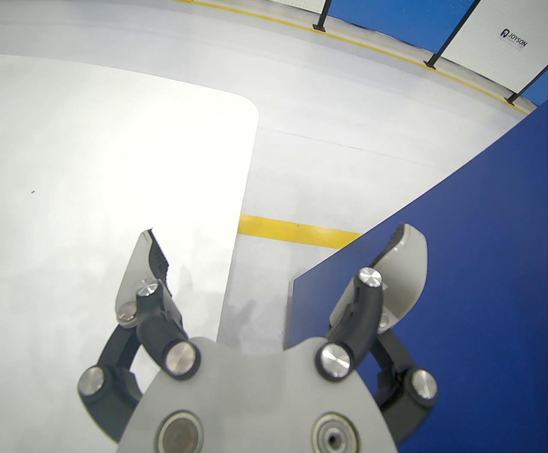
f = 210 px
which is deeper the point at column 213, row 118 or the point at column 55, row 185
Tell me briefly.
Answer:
The point at column 213, row 118 is farther.
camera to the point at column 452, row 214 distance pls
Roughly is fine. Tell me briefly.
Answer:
It's about 210 millimeters away.
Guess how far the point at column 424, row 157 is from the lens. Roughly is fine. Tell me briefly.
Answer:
Roughly 1349 millimeters.
